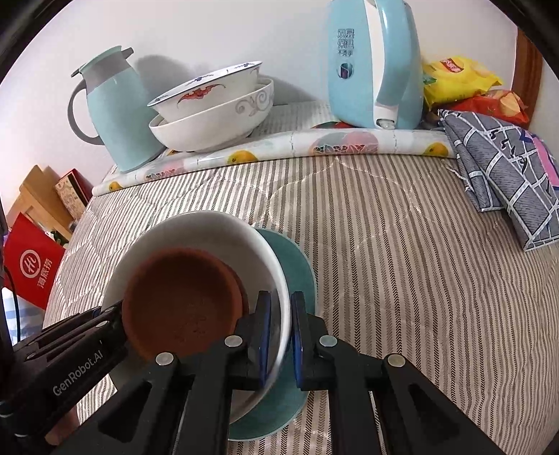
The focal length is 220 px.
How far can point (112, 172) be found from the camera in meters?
0.383

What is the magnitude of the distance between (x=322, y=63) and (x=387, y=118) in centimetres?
18.8

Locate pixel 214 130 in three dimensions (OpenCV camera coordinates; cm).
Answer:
(-7.9, -11.8, 24.4)

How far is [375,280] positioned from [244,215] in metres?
0.140

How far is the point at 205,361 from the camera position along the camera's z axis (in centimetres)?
6.3

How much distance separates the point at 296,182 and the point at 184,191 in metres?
0.147

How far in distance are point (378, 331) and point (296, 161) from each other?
0.673ft

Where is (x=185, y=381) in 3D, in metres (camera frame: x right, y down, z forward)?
(-0.034, 0.055, 0.061)

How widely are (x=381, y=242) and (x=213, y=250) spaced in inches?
5.44

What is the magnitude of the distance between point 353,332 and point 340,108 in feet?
0.925

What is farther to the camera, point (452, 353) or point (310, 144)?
point (310, 144)

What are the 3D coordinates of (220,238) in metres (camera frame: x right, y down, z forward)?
(-0.036, 0.006, 0.133)

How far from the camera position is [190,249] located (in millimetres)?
125

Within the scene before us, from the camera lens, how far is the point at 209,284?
0.124 meters

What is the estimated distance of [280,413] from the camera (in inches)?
3.46

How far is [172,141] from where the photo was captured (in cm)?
25.6

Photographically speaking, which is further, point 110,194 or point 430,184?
point 110,194

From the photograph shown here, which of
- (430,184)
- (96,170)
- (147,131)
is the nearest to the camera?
(430,184)

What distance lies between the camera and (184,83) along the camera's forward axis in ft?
1.049

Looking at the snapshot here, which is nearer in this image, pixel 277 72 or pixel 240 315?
pixel 240 315

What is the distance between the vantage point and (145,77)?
0.319 m

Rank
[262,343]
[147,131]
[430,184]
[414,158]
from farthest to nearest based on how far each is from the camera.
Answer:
[147,131]
[414,158]
[430,184]
[262,343]

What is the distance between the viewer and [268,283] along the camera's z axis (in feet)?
0.366
